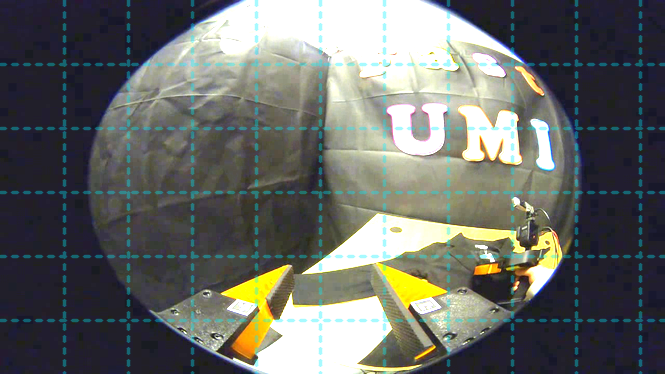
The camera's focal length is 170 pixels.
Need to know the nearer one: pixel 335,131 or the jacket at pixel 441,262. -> the jacket at pixel 441,262
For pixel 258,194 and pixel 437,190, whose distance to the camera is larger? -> pixel 437,190
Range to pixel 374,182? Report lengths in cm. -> about 84.3 centimeters
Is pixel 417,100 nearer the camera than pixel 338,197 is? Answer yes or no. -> yes
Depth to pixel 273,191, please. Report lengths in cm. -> about 62.7 centimeters
